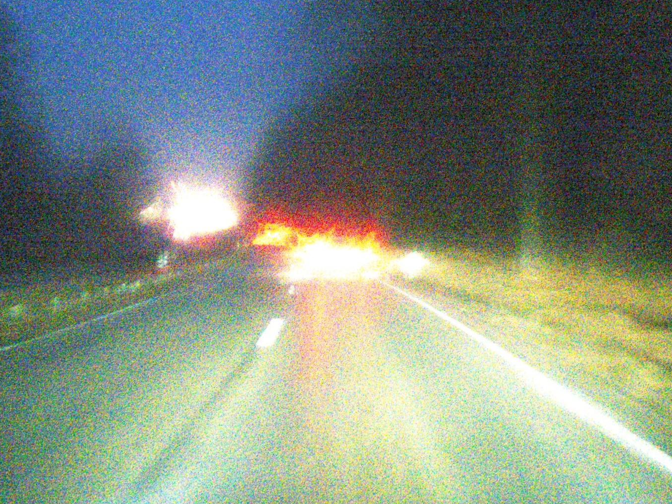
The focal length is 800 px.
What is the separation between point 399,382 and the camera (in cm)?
913

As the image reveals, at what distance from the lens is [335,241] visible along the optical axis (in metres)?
27.9

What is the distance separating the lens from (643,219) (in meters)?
19.0

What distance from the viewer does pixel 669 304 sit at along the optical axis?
52.2 ft

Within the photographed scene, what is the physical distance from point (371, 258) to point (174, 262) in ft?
23.9

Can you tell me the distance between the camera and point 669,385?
25.2ft

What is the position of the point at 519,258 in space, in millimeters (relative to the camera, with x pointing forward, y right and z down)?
(24742, 5701, 194)

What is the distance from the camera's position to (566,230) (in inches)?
1002

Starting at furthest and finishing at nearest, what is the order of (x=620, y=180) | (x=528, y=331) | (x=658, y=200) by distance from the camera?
1. (x=620, y=180)
2. (x=658, y=200)
3. (x=528, y=331)

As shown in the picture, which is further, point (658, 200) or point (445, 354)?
point (658, 200)

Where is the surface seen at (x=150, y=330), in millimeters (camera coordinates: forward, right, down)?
(14314, -3271, 1316)

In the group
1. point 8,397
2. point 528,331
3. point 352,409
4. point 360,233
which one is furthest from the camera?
point 360,233

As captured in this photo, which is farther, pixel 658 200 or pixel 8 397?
pixel 658 200

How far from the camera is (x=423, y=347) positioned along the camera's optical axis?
12.0m

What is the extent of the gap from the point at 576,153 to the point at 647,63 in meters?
7.51

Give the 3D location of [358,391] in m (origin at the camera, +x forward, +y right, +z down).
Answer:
(8.58, 0.24, 1.42)

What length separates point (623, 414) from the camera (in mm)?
7270

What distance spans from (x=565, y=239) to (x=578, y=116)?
13.6 feet

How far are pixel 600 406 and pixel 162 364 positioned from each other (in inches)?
221

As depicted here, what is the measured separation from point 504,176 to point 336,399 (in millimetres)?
21338

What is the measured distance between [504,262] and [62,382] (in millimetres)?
22008

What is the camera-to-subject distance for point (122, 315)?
18.1 m
